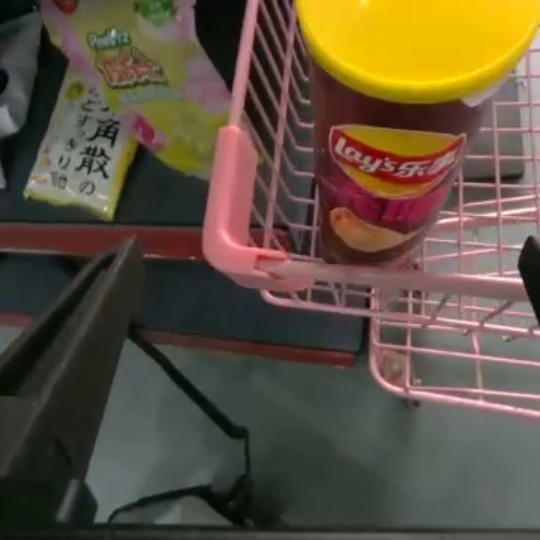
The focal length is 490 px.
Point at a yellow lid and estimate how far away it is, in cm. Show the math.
Location: (414, 51)
Edges: (311, 51), (524, 51)
Apparent span = 524 - 311 = 213 px
True span: about 5.6 cm
Depth = focal length * true span / apparent span = 490 * 5.6 / 213 = 12.9 cm
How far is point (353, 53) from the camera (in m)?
0.133
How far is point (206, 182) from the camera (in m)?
0.518
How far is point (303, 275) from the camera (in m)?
0.224
